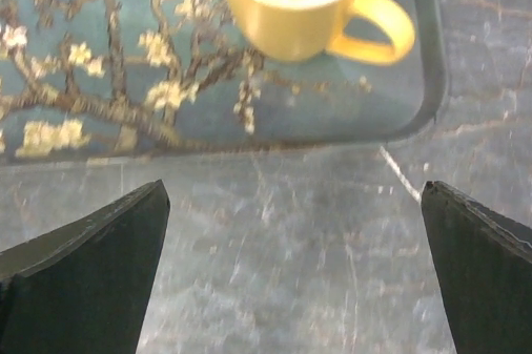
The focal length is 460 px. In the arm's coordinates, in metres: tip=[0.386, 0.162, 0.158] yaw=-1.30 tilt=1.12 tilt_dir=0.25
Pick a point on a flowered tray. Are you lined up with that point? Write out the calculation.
Flowered tray: pixel (50, 47)
Going straight down, the gripper lands at: (285, 218)
Offset right in the picture ≈ -0.159 m
Offset up in the picture ≈ 0.112 m
Picture right, in the arm's axes = (cos(yaw), sin(yaw)) = (cos(-1.30), sin(-1.30)) = (0.267, -0.964)
Picture up, in the arm's axes = (-sin(yaw), cos(yaw)) = (0.964, 0.267)
Move = offset right × picture right + offset up × picture up = -0.159 × (0.267, -0.964) + 0.112 × (0.964, 0.267) = (0.066, 0.183) m
Target = tip + move = (0.386, 0.162) + (0.066, 0.183) = (0.452, 0.345) m
Length of the move = √(0.066² + 0.183²) = 0.195 m
Lined up (within 0.02 m)? 0.195 ≥ 0.02, so no
